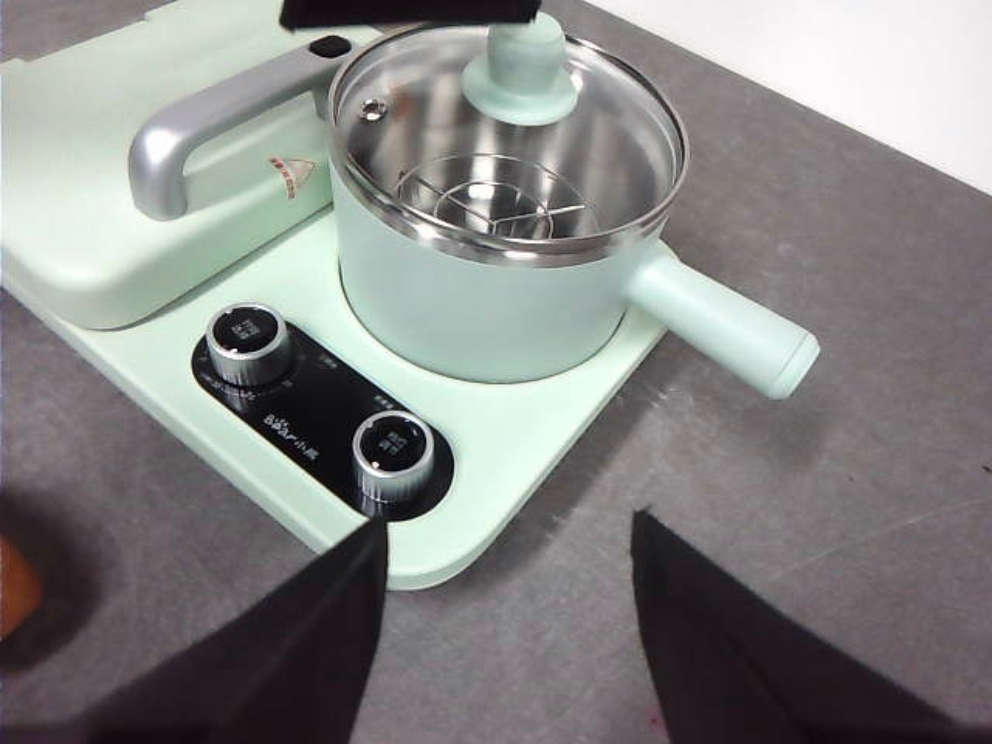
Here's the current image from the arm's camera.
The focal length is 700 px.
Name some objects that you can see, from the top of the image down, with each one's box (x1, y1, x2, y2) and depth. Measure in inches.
mint green electric cooker: [0, 0, 817, 589], 12.4 in
mint green pot: [329, 16, 818, 398], 12.9 in
orange round object: [0, 536, 43, 639], 10.6 in

